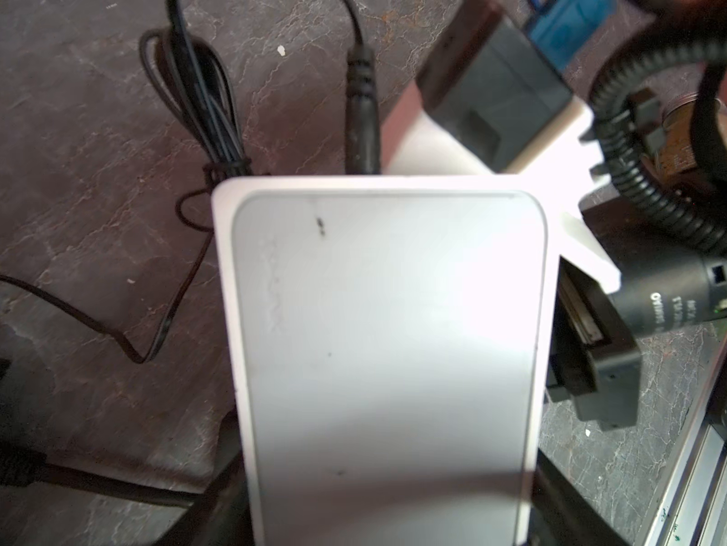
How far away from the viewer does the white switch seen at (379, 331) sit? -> approximately 0.065 m
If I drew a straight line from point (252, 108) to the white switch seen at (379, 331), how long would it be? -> approximately 0.197 m
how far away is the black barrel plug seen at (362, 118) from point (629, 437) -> approximately 0.310 m
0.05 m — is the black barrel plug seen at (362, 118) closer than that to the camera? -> nope
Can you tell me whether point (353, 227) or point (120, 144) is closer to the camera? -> point (353, 227)
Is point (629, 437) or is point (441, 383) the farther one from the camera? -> point (629, 437)
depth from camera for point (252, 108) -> approximately 0.208 m
